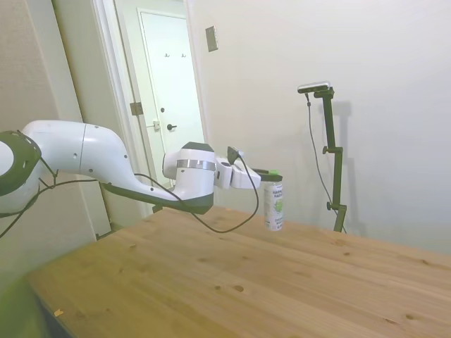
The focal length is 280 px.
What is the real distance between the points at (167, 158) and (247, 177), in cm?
22.2
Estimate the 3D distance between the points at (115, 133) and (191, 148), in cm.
20.0
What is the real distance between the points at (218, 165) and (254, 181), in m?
0.11
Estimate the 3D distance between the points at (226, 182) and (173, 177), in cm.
14.5
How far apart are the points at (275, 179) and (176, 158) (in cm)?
31.2
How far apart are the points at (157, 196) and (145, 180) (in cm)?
4.6
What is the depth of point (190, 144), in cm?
68.6
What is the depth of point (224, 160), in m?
0.78
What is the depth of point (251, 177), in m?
0.74
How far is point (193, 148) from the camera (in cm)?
67.3
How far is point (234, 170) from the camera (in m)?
0.75
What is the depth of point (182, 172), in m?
0.67
